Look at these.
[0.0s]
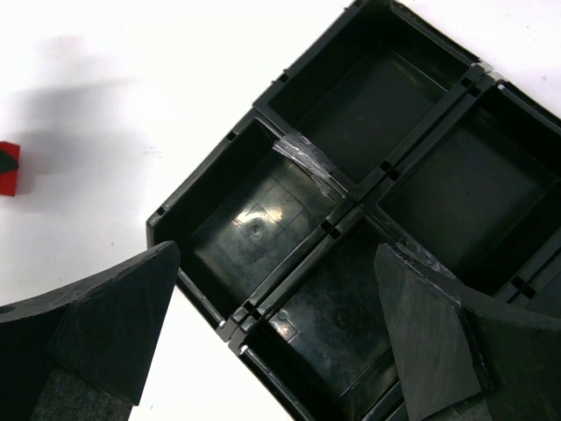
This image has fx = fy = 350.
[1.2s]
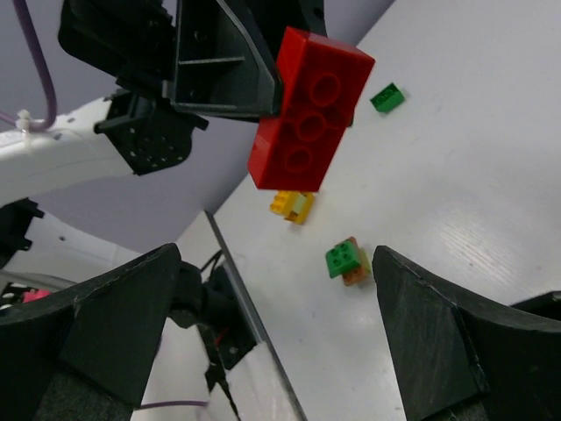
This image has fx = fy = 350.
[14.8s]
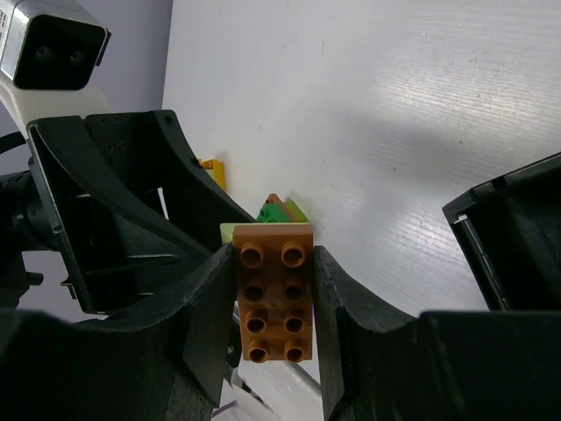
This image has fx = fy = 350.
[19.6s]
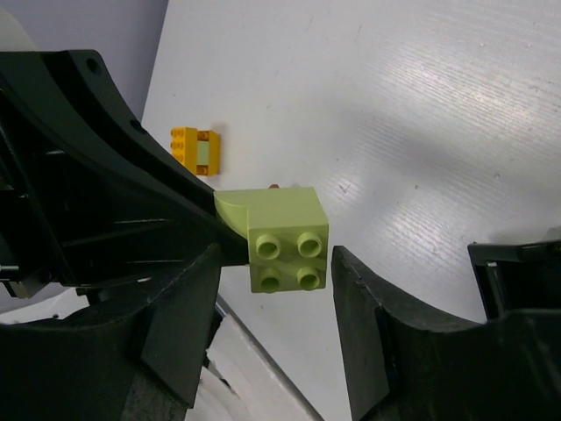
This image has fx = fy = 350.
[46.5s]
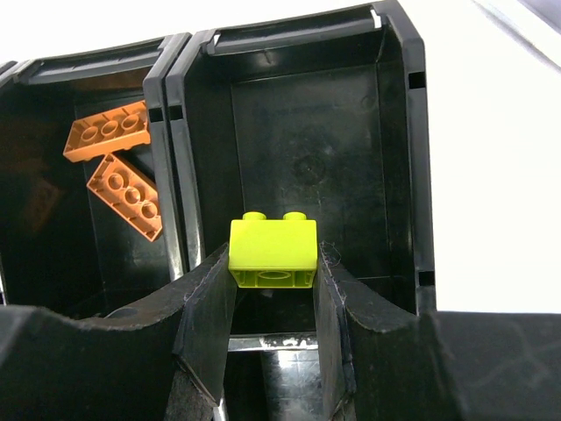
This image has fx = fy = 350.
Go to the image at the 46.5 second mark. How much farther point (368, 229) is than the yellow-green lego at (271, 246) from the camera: 100 mm.
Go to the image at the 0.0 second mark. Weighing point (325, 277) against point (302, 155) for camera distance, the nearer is point (302, 155).
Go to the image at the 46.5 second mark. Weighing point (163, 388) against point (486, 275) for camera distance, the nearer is point (163, 388).
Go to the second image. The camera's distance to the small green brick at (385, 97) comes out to 570 mm.
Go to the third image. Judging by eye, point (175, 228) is 170 mm from the camera.
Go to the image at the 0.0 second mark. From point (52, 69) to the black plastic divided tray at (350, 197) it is 426 mm.
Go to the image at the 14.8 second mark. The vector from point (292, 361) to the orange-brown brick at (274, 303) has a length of 30 mm.
